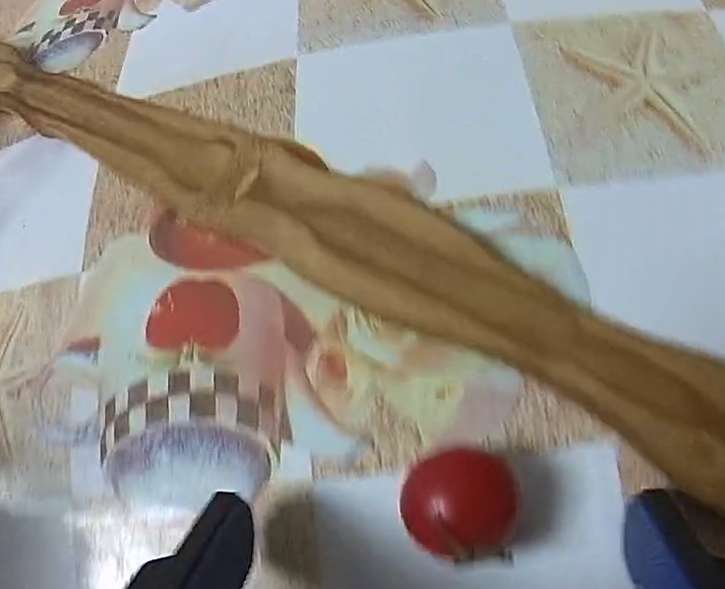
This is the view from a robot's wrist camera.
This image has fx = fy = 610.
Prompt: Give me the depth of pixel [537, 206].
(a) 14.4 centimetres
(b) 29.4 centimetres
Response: (a) 14.4 centimetres

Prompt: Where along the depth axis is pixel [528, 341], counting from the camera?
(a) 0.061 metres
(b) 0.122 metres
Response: (b) 0.122 metres

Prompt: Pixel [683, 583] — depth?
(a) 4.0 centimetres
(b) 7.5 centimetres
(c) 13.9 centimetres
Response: (b) 7.5 centimetres

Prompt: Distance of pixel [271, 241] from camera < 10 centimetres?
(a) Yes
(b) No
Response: (b) No

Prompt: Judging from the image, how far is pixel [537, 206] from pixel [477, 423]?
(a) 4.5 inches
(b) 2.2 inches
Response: (b) 2.2 inches

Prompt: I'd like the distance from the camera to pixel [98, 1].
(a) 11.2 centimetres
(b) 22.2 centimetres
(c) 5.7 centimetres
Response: (b) 22.2 centimetres

